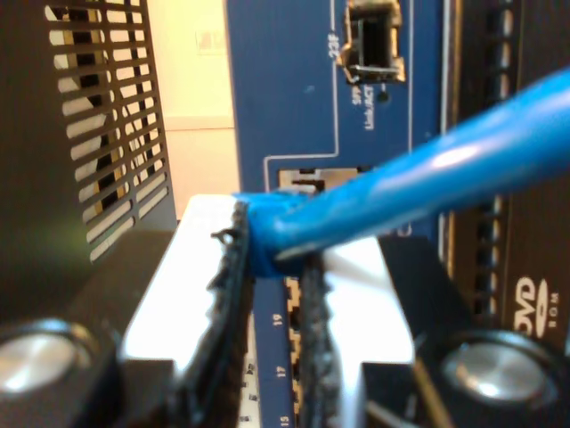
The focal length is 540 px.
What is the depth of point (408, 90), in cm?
11.7
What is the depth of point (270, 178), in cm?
12.6
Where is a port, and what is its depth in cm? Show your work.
Position in the image: (369, 58)
Edges: (345, 42), (398, 40)
Apparent size = sqrt((398 - 345)^2 + (42 - 40)^2) = 53 px
Physical size ≈ 1.1 cm
Depth = focal length * physical size / apparent size = 540 * 1.1 / 53 = 11.2 cm
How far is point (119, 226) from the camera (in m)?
0.429
